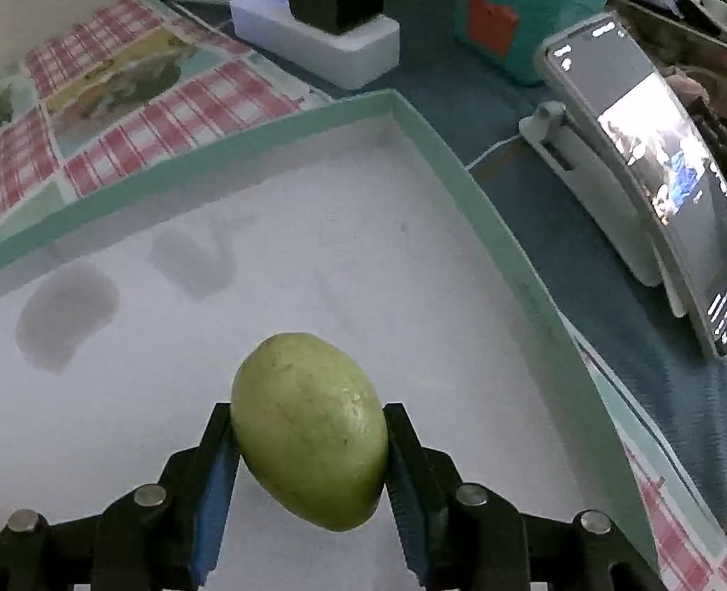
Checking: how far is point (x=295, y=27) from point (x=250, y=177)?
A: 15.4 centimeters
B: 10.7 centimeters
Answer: B
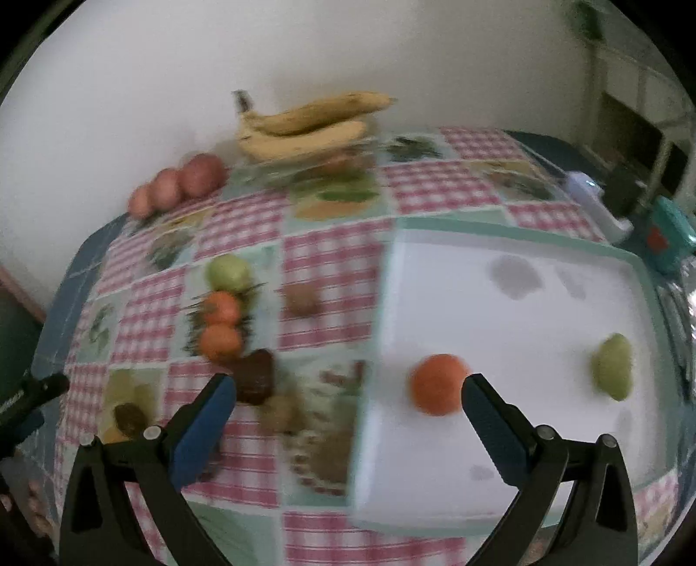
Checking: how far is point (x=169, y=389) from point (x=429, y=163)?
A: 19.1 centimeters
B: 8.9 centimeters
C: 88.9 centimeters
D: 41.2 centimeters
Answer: D
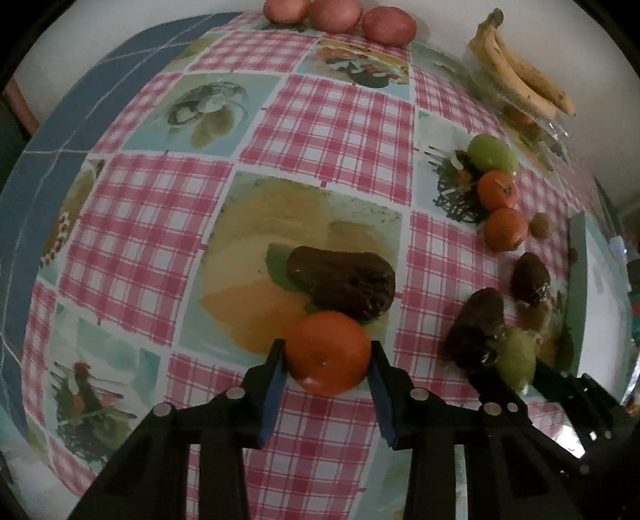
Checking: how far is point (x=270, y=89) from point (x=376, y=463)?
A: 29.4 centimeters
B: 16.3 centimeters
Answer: A
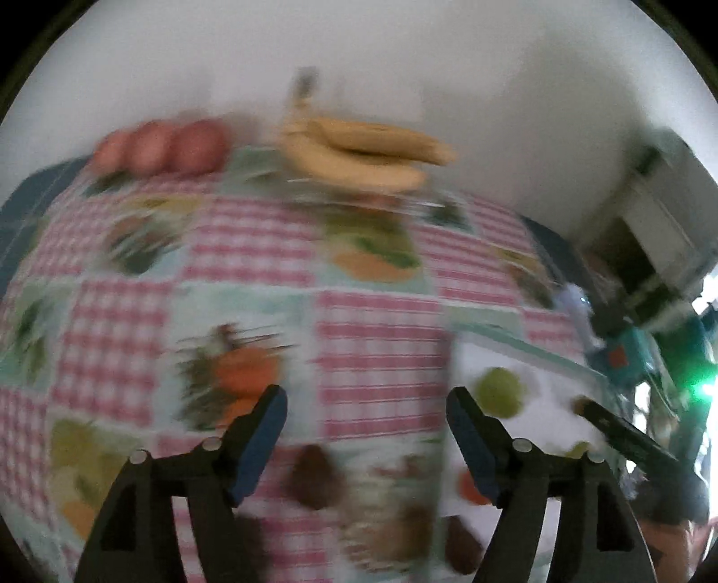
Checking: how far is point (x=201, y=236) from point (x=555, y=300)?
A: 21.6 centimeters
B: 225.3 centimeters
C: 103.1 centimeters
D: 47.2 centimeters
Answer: D
